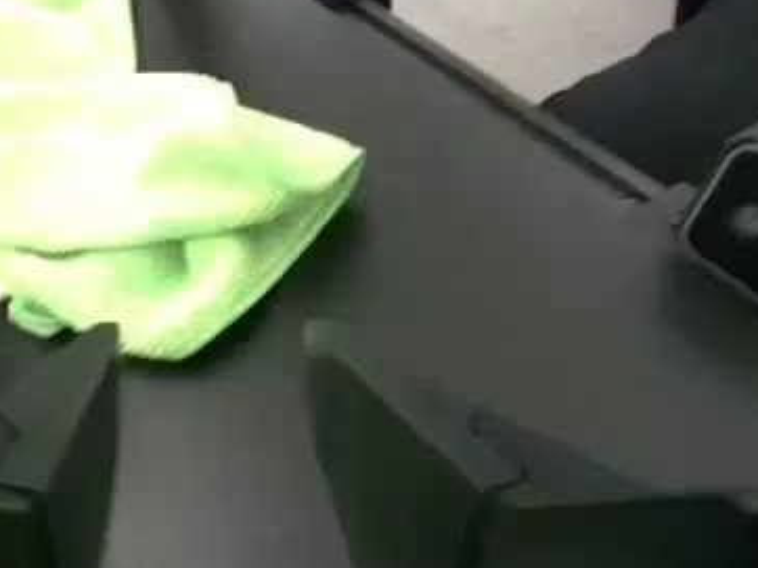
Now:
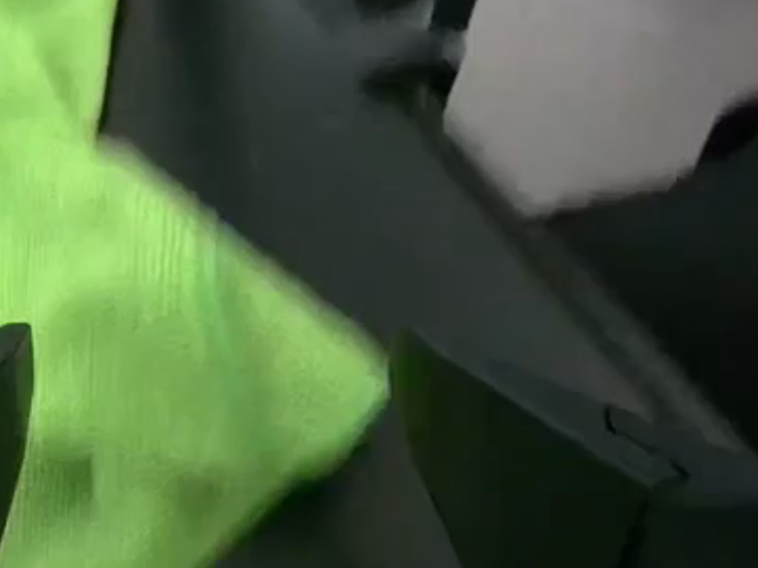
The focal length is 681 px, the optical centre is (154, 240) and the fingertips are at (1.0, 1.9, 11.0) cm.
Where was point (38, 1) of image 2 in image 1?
[75, 1]
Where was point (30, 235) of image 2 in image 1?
[112, 133]
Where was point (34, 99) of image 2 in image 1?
[91, 60]
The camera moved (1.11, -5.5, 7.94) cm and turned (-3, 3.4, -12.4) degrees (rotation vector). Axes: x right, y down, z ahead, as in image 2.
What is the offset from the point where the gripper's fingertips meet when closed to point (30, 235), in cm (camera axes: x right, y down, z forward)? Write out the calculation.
Same point in image 1: (112, 133)
Lens distortion: small
Corrected for the turn = (112, 133) rotated by (3, -3.4, 12.4) degrees = (99, 85)
Parallax in y = 85 − 235 = -150 px
Pixels from centre = 85 − 240 = -155 px
Depth = (focal length × move down − pixels from centre × move ahead) / parallax = (681 × (-5.5) − (-155) × 7.94) / (-150) = (-3745.5 − (-1230.7)) / (-150) = -2514.8 / (-150) = 16.8 cm
Right of the camera = (x − centre x) × depth / focal length = (30 − 154) × 16.8 / 681 = -3.1 cm
Down from the camera = (y − centre y) × depth / focal length = (235 − 240) × 16.8 / 681 = -0.1 cm
From the fingertips = (right, down, depth) − fingertips = (-3.1, -0.1, 16.8) − (1.0, 1.9, 11.0) = (-4.1, -2.0, 5.8) cm
Would closing now pinch that exact spot? no
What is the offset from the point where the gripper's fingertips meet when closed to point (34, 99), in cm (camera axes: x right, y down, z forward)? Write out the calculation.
Same point in image 1: (91, 60)
Lens distortion: small
Corrected for the turn = (91, 60) rotated by (3, -3.4, 12.4) degrees = (94, 6)
Parallax in y = 6 − 99 = -93 px
Pixels from centre = 6 − 240 = -234 px
Depth = (focal length × move down − pixels from centre × move ahead) / parallax = (681 × (-5.5) − (-234) × 7.94) / (-93) = (-3745.5 − (-1857.96)) / (-93) = -1887.54 / (-93) = 20.3 cm
Right of the camera = (x − centre x) × depth / focal length = (34 − 154) × 20.3 / 681 = -3.6 cm
Down from the camera = (y − centre y) × depth / focal length = (99 − 240) × 20.3 / 681 = -4.2 cm
From the fingertips = (right, down, depth) − fingertips = (-3.6, -4.2, 20.3) − (1.0, 1.9, 11.0) = (-4.6, -6.1, 9.3) cm
Would closing now pinch that exact spot? no
